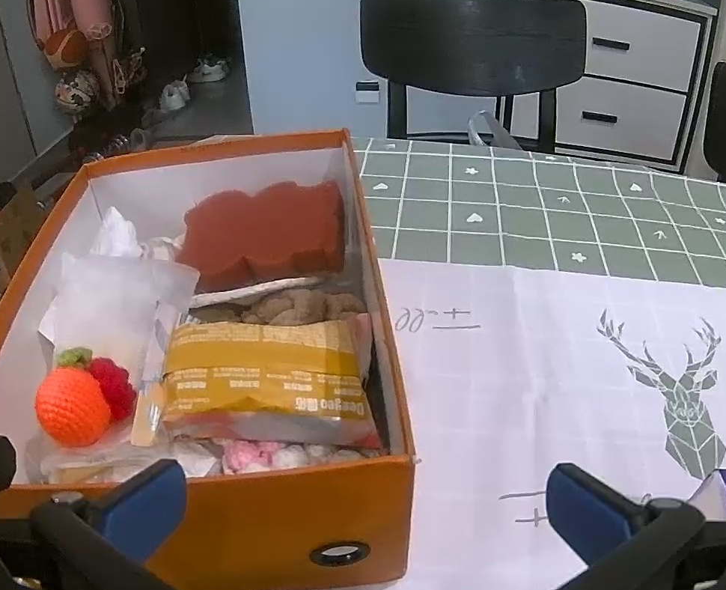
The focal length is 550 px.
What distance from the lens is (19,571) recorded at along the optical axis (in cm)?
7.0

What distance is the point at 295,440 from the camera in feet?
0.916

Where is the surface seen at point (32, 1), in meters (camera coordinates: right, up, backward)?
(-1.642, 1.501, -2.171)

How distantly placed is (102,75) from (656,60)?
98.31 inches

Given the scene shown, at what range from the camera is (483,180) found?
22.87 inches

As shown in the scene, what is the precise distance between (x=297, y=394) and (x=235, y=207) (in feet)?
0.581

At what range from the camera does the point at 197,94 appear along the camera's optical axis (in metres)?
3.062

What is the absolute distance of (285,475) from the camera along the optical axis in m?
0.186

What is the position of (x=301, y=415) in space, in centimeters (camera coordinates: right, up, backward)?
(-3.0, -5.9, -26.8)

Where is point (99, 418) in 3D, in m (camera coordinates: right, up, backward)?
(-0.134, -0.061, -0.257)

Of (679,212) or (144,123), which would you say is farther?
(144,123)

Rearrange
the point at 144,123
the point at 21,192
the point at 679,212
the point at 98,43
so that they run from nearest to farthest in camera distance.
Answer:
the point at 679,212
the point at 21,192
the point at 98,43
the point at 144,123

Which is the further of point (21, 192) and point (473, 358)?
point (21, 192)

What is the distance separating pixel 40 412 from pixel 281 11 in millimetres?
1916

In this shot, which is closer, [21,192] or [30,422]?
[30,422]

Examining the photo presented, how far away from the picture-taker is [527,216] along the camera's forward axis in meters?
0.525

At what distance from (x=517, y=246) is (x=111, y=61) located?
2.690 m

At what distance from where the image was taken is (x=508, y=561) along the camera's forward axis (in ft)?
0.882

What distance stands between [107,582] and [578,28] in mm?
1070

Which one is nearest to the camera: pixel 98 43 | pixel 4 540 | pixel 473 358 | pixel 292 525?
pixel 4 540

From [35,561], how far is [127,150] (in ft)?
8.684

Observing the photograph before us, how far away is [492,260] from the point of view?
47.2cm

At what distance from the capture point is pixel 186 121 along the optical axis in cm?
272.9
